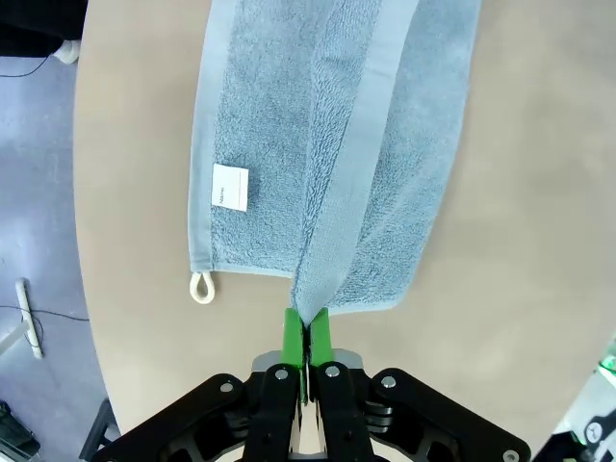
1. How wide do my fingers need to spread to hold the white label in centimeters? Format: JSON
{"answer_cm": 2.9}
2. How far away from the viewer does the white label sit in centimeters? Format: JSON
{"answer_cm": 25.7}
